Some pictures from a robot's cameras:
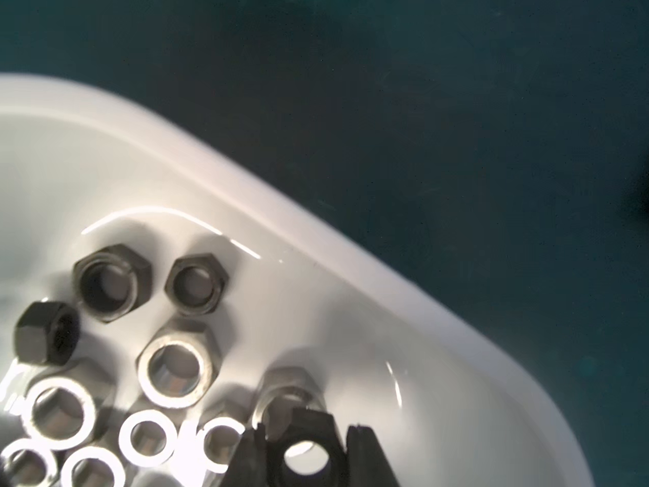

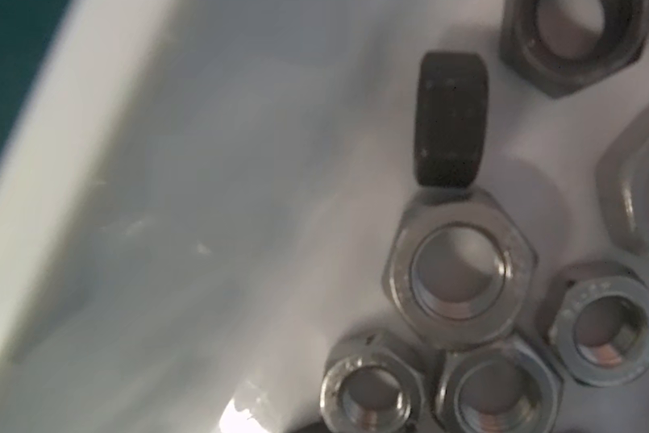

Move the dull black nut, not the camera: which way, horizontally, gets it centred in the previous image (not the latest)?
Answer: right
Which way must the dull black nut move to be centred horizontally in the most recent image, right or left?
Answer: left
